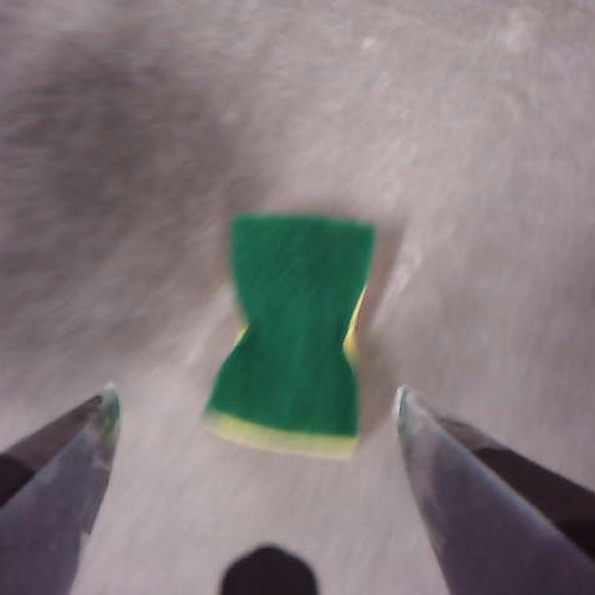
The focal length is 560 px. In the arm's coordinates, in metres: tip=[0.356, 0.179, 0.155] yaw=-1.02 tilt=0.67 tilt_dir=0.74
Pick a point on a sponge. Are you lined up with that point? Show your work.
Sponge: at (284, 396)
Spot straight below the gripper: (295, 429)
Offset right in the image ≈ -0.004 m
Offset up in the image ≈ 0.014 m
Image right, in the arm's axes = (cos(yaw), sin(yaw)) = (cos(-1.02), sin(-1.02)) = (0.523, -0.852)
Image up, in the arm's axes = (-sin(yaw), cos(yaw)) = (0.852, 0.523)
Move = offset right × image right + offset up × image up = -0.004 × (0.523, -0.852) + 0.014 × (0.852, 0.523) = (0.010, 0.011) m
Goal = tip + move = (0.356, 0.179) + (0.010, 0.011) = (0.366, 0.190) m
Distance to move = √(0.010² + 0.011²) = 0.015 m
Lined up (within 0.02 m)? 0.015 < 0.02, so yes
